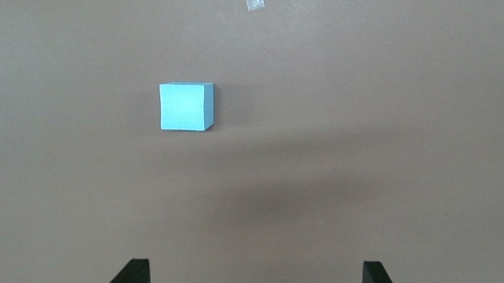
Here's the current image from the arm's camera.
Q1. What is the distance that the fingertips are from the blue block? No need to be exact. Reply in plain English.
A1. The blue block lies roughly 0.35 m from the fingertips.

